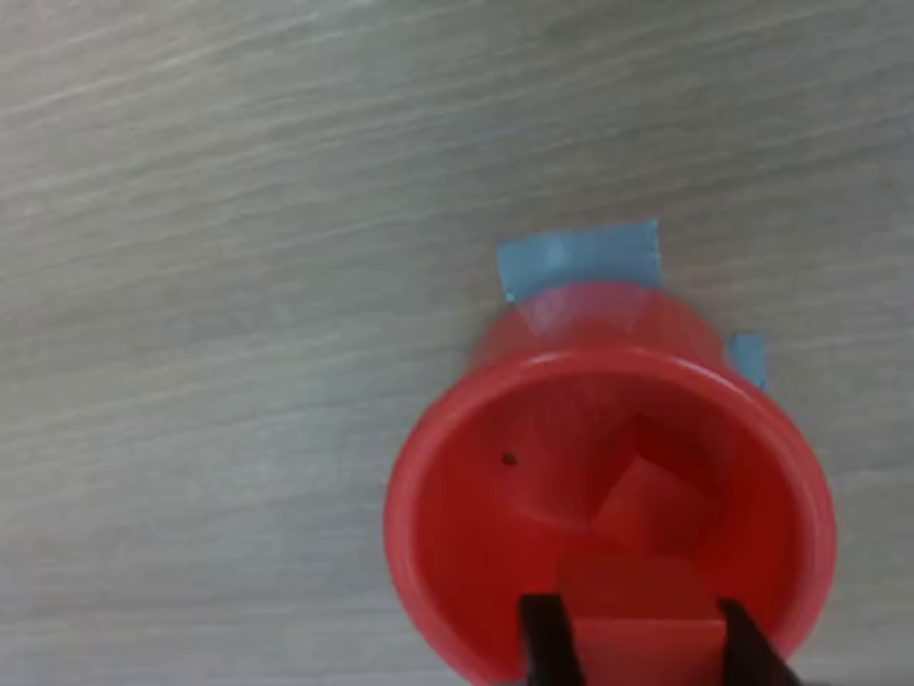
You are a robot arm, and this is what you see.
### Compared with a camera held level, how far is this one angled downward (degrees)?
About 67 degrees.

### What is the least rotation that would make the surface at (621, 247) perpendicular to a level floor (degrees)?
About 89 degrees.

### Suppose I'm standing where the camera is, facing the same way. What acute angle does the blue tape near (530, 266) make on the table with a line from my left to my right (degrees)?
About 9 degrees.

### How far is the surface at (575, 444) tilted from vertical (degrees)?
About 86 degrees.

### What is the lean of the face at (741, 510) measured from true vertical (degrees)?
About 8 degrees.

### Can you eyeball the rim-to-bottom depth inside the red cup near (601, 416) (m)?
About 0.071 metres.

